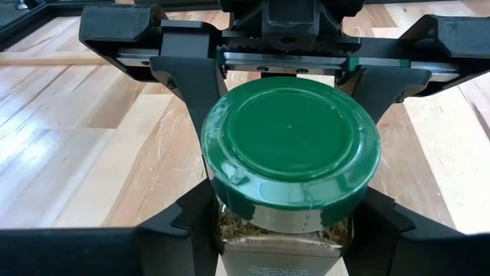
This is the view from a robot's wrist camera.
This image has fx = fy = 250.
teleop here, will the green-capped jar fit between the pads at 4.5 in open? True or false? True.
